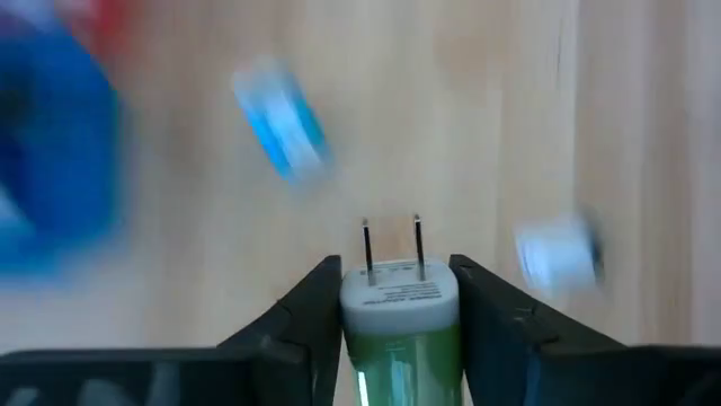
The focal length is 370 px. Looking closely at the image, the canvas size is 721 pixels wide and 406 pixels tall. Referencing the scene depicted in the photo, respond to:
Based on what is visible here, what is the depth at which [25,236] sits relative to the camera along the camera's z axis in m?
0.174

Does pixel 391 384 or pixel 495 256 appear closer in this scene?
pixel 391 384

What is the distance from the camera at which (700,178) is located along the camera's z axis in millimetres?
211

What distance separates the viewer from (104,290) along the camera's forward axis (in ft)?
0.665

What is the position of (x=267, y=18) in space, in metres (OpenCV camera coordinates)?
(-0.055, -0.108, 0.208)

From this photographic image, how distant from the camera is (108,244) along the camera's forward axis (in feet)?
0.667

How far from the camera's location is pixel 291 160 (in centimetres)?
19.9

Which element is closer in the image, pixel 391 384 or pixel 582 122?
pixel 391 384

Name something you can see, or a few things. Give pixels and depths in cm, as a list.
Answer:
- green plug adapter (399,327): 7.8 cm

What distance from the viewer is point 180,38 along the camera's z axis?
0.207 metres

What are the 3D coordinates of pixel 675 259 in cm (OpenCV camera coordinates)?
(18.1, 3.1, 21.0)

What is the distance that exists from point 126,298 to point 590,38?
306 mm

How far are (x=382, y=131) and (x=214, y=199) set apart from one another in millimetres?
102

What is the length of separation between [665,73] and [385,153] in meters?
0.173

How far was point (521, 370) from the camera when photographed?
0.212 feet

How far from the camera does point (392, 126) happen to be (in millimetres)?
208

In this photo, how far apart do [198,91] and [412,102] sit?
122mm
